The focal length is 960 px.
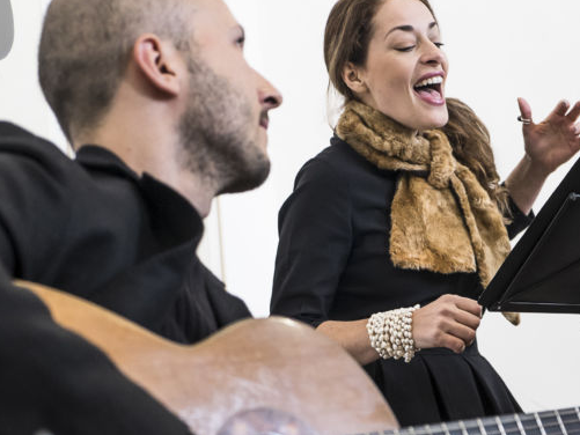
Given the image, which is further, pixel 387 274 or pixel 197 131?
pixel 387 274

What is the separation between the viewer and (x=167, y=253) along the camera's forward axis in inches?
40.3

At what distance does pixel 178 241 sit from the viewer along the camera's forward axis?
1075 mm

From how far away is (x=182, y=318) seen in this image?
45.1 inches

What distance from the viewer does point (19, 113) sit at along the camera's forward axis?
217cm

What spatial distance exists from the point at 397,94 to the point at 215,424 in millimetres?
1337

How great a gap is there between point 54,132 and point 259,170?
121 cm

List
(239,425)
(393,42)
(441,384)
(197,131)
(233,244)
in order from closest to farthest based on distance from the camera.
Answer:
1. (239,425)
2. (197,131)
3. (441,384)
4. (393,42)
5. (233,244)

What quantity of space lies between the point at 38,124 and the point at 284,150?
184cm

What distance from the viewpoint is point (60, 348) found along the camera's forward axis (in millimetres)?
746

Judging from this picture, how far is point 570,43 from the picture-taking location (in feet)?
12.4

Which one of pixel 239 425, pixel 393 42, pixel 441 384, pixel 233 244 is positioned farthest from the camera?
pixel 233 244

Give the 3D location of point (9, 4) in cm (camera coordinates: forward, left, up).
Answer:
(218, 63, 48)

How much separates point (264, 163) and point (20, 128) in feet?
1.20

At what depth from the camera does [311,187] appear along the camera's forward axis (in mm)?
1880

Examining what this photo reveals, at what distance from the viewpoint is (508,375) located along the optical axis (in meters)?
3.59

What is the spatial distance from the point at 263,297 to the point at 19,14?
1.93 m

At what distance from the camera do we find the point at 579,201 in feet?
5.34

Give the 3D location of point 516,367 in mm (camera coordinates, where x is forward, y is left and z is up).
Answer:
(3589, -848, -560)

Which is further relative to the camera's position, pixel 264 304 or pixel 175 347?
pixel 264 304

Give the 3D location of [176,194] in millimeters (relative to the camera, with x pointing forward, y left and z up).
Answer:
(1071, 126, 25)

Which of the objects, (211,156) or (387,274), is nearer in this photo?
(211,156)

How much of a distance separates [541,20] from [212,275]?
2841 mm
